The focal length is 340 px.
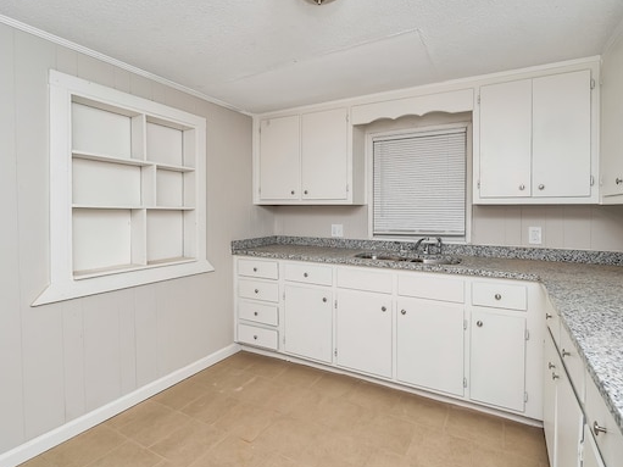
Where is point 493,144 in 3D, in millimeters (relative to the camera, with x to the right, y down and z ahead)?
(1241, -606, 2356)

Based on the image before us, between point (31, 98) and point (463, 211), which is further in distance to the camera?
point (463, 211)

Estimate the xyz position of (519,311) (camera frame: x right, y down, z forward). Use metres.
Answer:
(1.22, 0.46, 2.00)

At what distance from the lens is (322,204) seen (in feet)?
10.1

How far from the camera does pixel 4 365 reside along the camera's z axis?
171cm

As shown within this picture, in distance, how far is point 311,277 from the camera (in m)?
2.75

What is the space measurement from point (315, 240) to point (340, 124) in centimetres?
113

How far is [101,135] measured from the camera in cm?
223

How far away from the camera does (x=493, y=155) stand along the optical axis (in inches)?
93.0

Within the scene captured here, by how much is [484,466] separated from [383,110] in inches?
94.2

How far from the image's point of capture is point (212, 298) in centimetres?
293

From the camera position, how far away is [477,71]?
2.30 metres

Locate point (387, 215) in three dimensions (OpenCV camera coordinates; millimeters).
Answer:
(682, -162, 3106)

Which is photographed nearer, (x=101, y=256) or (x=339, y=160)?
(x=101, y=256)

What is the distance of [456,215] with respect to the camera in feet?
9.17

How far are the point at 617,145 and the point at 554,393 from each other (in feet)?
4.28

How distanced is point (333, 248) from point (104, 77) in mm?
2196

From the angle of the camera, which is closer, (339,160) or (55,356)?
(55,356)

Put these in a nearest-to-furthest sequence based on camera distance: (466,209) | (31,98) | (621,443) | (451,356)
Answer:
(621,443), (31,98), (451,356), (466,209)

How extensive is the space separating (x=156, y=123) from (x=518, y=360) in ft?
9.49

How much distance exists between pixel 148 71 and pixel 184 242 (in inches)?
49.5

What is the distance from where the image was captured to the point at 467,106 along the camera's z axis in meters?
2.43

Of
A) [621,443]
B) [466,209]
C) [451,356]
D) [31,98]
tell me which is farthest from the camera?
[466,209]
